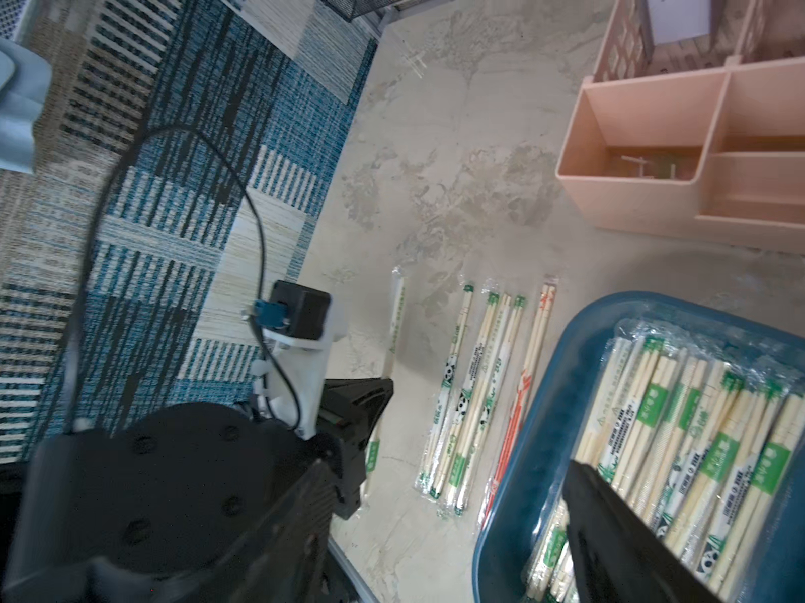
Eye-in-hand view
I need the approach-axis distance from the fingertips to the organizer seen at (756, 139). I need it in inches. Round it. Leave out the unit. 7
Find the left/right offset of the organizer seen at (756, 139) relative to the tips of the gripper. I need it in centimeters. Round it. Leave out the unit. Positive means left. -20
